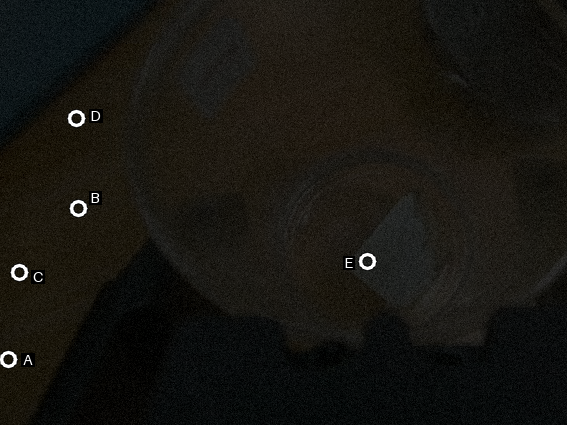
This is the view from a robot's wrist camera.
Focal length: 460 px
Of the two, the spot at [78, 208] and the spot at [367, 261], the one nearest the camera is the spot at [367, 261].
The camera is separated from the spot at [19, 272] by 6.3 inches.
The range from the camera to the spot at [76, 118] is 7.0 inches.
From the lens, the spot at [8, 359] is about 5.9 inches away.
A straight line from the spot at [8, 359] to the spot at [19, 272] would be 1.0 inches long.
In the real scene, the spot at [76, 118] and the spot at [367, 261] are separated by 4.5 inches, point to point.
